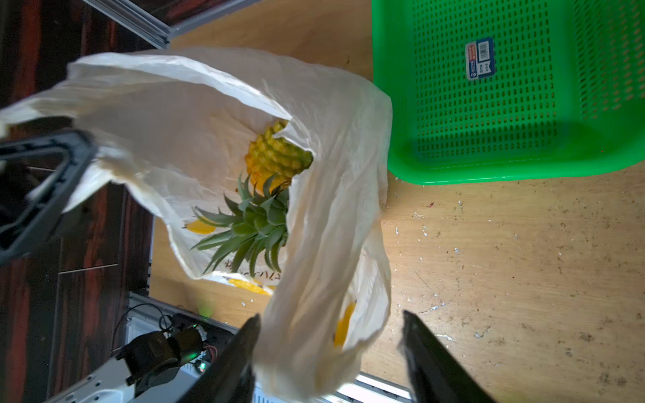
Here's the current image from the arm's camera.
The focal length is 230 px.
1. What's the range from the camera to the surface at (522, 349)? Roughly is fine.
The surface at (522, 349) sits about 0.29 m away.
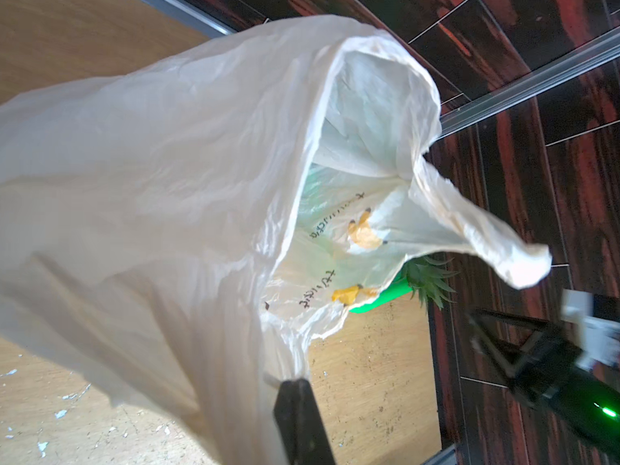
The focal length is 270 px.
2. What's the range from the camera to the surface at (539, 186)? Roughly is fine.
The surface at (539, 186) sits about 0.59 m away.
